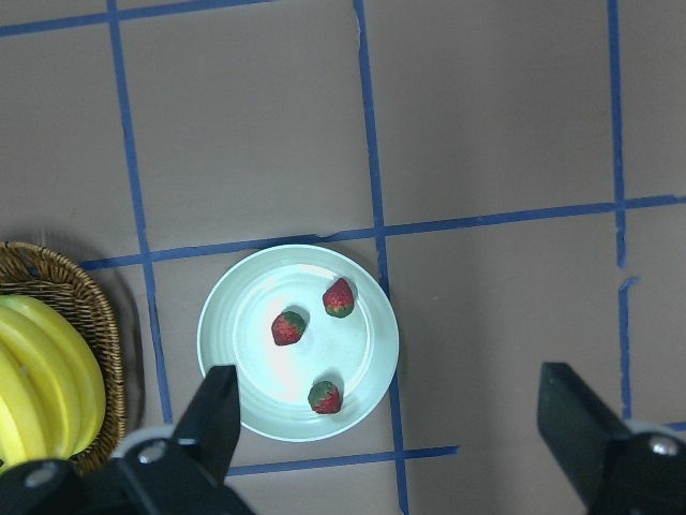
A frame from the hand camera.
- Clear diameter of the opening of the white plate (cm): 18.7
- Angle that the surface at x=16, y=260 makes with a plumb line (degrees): 60
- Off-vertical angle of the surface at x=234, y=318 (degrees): 76
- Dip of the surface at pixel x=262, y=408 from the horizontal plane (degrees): 26
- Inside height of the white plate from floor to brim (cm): 1.8
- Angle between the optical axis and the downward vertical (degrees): 7
